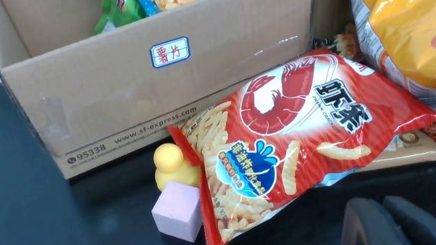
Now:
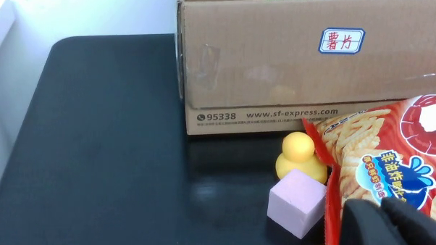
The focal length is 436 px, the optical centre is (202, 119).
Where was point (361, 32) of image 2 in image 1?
[184, 39]
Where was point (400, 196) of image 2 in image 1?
[255, 180]
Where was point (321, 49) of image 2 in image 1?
[156, 65]
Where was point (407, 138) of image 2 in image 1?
[248, 125]
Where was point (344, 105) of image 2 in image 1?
[199, 101]
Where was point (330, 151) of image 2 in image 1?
[195, 152]
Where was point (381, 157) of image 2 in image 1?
[232, 150]
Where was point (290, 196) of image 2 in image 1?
[170, 209]
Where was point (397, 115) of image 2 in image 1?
[237, 105]
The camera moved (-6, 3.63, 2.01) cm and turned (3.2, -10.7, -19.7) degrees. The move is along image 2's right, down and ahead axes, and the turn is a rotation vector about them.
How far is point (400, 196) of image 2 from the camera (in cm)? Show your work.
Match in image 1: (255, 180)
Lens distortion: small
Without the rotation = (255, 180) rotated by (-3.2, 10.7, 19.7) degrees = (310, 237)
Disparity in x = 310 - 400 = -90 px
Pixels from centre = 310 - 202 = 108 px
Depth = (focal length * move right - pixels from centre * move ahead) / disparity = (436 * (-6) - 108 * 2.01) / (-90) = (-2616 - 217.08) / (-90) = -2833.08 / (-90) = 31.5 cm
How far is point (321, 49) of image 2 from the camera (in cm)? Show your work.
Match in image 1: (156, 65)
Lens distortion: small
Without the rotation = (156, 65) rotated by (-3.2, 10.7, 19.7) degrees = (253, 91)
Disparity in x = 253 - 321 = -68 px
Pixels from centre = 253 - 202 = 51 px
Depth = (focal length * move right - pixels from centre * move ahead) / disparity = (436 * (-6) - 51 * 2.01) / (-68) = (-2616 - 102.51) / (-68) = -2718.51 / (-68) = 40.0 cm
